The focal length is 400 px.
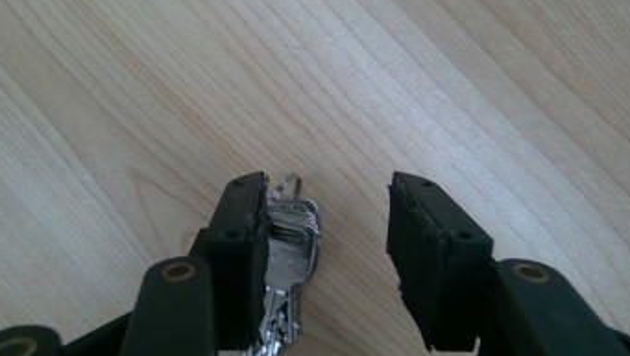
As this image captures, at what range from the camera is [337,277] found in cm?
14.4

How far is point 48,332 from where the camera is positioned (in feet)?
0.179

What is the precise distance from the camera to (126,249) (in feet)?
0.476

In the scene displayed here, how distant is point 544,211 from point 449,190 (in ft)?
0.108

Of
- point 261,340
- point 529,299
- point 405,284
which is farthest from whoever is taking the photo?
point 261,340

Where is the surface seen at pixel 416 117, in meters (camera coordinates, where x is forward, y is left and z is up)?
(0.143, -0.035, 0.021)

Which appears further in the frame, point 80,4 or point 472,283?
point 80,4

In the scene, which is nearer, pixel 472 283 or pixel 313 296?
pixel 472 283

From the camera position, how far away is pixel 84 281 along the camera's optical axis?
146 millimetres

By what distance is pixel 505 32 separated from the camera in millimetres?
142

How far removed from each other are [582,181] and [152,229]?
0.153 meters

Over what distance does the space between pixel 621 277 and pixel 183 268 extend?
5.83 inches

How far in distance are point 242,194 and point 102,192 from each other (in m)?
0.084

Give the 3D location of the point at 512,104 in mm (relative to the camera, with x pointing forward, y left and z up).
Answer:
(142, -68, 26)

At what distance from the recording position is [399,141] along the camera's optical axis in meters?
0.143

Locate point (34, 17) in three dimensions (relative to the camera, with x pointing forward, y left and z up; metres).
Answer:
(0.146, 0.106, 0.061)

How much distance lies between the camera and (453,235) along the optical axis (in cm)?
7.4

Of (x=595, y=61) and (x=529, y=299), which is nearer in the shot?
(x=529, y=299)

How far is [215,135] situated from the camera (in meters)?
0.144

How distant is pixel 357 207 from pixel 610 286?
0.298 ft

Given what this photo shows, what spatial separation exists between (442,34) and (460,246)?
0.096 meters

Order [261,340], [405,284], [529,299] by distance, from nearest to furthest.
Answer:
1. [529,299]
2. [405,284]
3. [261,340]

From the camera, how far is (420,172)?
143 millimetres
